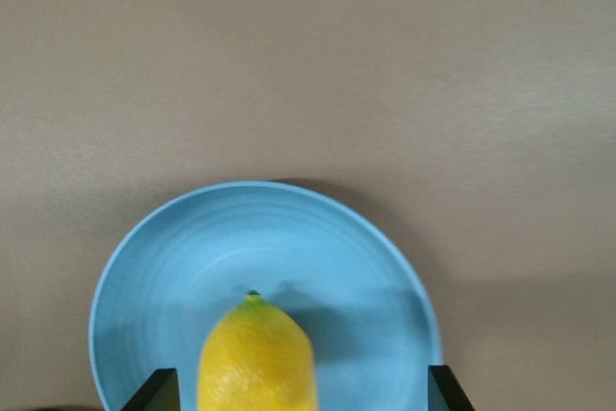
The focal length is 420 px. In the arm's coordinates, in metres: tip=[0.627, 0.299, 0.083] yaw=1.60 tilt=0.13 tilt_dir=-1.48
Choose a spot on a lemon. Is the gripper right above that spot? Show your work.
Lemon: pixel (259, 384)
Spot straight below the gripper: (330, 304)
Gap right in the image ≈ -0.026 m
Gap up in the image ≈ -0.020 m
Image right, in the arm's axes = (cos(yaw), sin(yaw)) = (cos(1.60), sin(1.60)) = (-0.029, 1.000)
Image up, in the arm's axes = (-sin(yaw), cos(yaw)) = (-1.000, -0.029)
Move = gap right * image right + gap up * image up = -0.026 * (-0.029, 1.000) + (-0.020) * (-1.000, -0.029) = (0.021, -0.025) m
New position = tip + move = (0.627, 0.299) + (0.021, -0.025) = (0.648, 0.274) m
Length of the move = sqrt(0.021^2 + (-0.025)^2) = 0.033 m
Lined up (within 0.02 m)? 0.033 >= 0.02, so no
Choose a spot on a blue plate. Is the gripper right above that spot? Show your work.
Blue plate: pixel (341, 271)
Spot straight below the gripper: (330, 304)
Gap right in the image ≈ 0.007 m
Gap up in the image ≈ 0.020 m
Image right, in the arm's axes = (cos(yaw), sin(yaw)) = (cos(1.60), sin(1.60)) = (-0.029, 1.000)
Image up, in the arm's axes = (-sin(yaw), cos(yaw)) = (-1.000, -0.029)
Move = gap right * image right + gap up * image up = 0.007 * (-0.029, 1.000) + 0.020 * (-1.000, -0.029) = (-0.020, 0.006) m
New position = tip + move = (0.627, 0.299) + (-0.020, 0.006) = (0.607, 0.305) m
Length of the move = sqrt((-0.020)^2 + 0.006^2) = 0.021 m
Lined up (within 0.02 m)? 0.021 >= 0.02, so no
